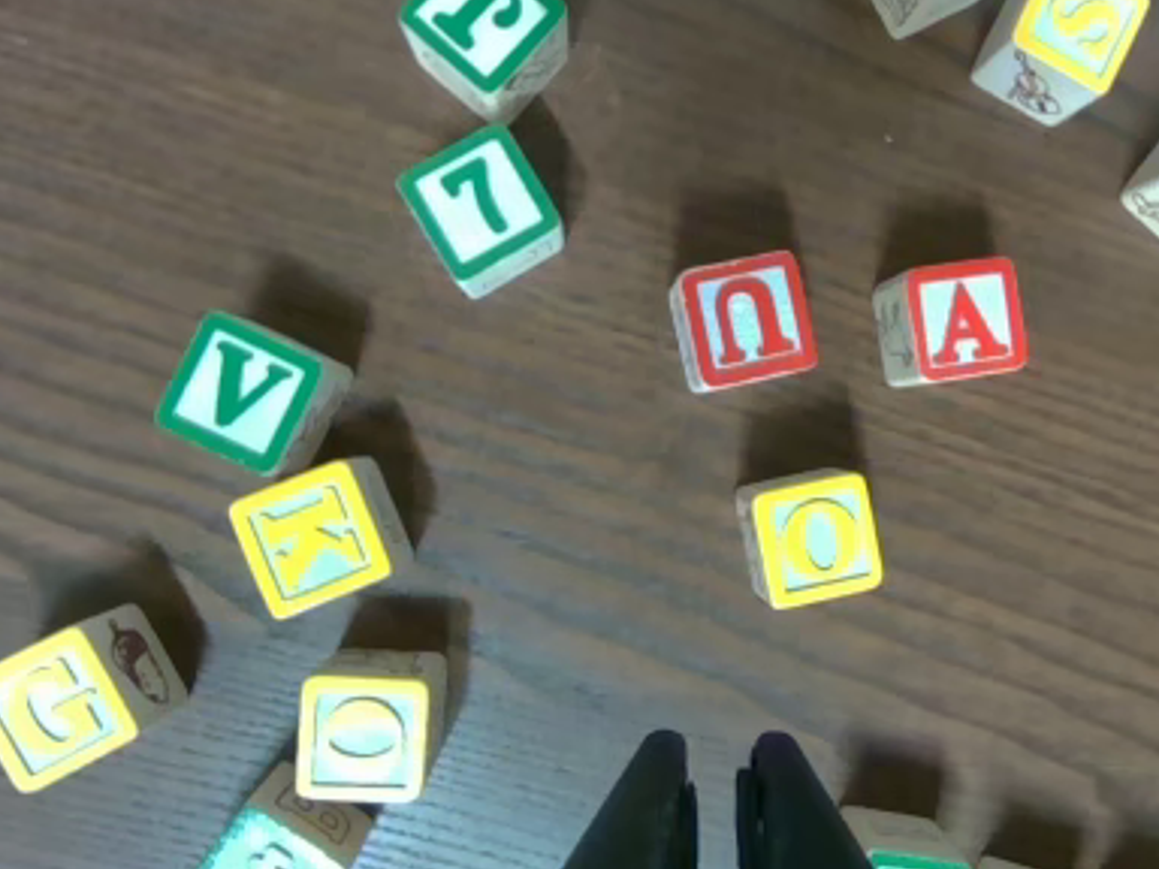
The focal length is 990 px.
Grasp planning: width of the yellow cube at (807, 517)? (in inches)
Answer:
1.3 inches.
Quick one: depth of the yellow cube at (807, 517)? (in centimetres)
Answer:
24.6 centimetres.
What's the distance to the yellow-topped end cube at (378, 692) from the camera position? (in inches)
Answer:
9.2 inches.
